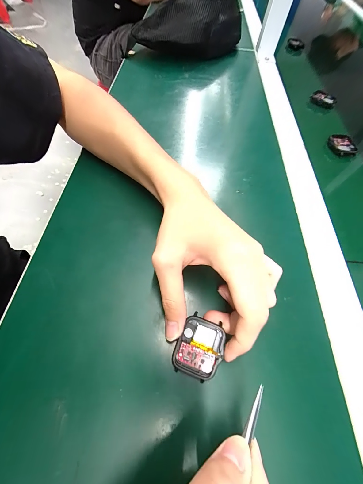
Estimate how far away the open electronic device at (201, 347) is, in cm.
18.1
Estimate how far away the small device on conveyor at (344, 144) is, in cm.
34.3
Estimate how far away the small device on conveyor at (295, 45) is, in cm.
53.8
